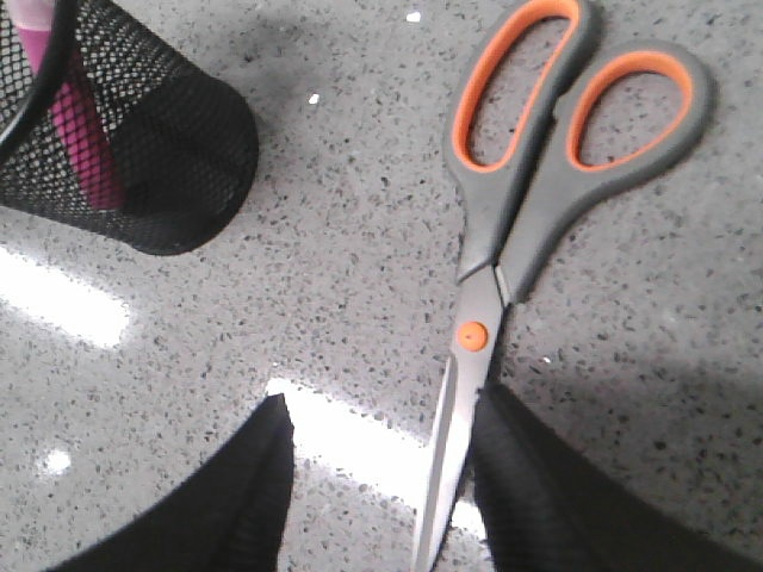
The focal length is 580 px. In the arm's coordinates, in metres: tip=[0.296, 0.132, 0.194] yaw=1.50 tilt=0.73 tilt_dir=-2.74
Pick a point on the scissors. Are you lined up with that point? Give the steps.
Scissors: at (522, 199)
Where the gripper would land if lowered straight down: (482, 433)
Offset right in the picture ≈ 0.022 m
Offset up in the picture ≈ 0.073 m
Picture right, in the arm's axes = (cos(yaw), sin(yaw)) = (cos(1.50), sin(1.50)) = (0.071, 0.997)
Picture up, in the arm's axes = (-sin(yaw), cos(yaw)) = (-0.997, 0.071)
Move = offset right * picture right + offset up * picture up = 0.022 * (0.071, 0.997) + 0.073 * (-0.997, 0.071) = (-0.071, 0.027) m
Target = tip + move = (0.296, 0.132) + (-0.071, 0.027) = (0.225, 0.159) m
Distance to move = sqrt((-0.071)^2 + 0.027^2) = 0.076 m
Lined up (within 0.02 m)? 0.076 >= 0.02, so no
